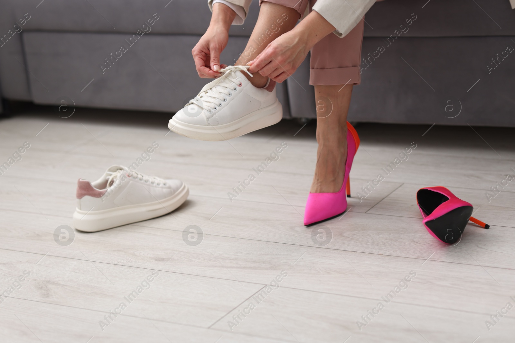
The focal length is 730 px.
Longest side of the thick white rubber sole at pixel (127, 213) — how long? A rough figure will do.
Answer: 1 foot.
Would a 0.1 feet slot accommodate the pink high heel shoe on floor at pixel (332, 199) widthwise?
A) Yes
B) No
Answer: B)
